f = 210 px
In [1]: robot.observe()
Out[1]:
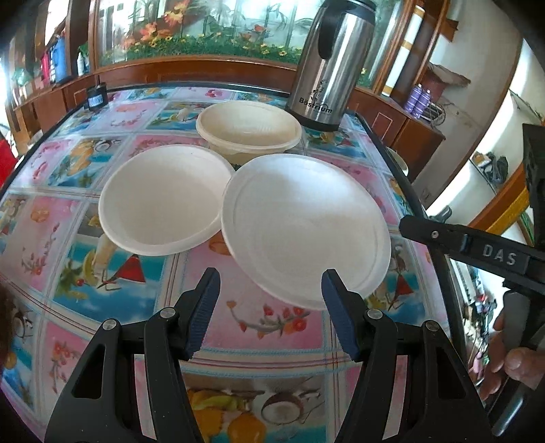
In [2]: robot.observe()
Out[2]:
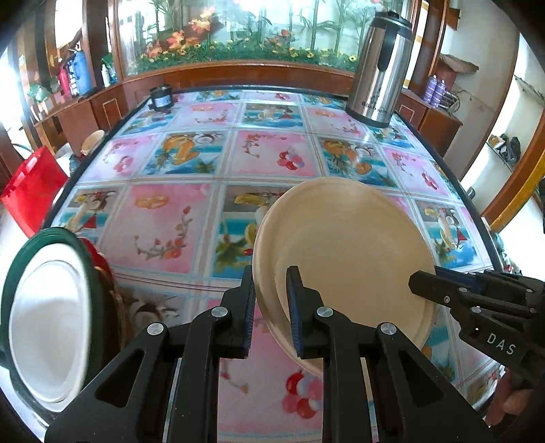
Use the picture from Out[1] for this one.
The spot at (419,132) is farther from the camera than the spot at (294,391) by 86.5 cm.
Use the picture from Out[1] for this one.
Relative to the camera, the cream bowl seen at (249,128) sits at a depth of 31.4 cm.
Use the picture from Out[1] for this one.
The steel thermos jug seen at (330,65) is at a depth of 28.4 cm.
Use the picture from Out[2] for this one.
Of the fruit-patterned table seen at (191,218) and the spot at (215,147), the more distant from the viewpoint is the spot at (215,147).
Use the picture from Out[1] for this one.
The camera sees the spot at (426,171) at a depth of 121.3 cm.
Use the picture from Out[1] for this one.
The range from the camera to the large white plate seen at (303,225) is 19.8 cm.
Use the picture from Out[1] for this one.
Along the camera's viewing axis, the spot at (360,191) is 19.6 cm out.
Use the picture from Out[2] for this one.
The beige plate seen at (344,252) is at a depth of 15.4 cm.
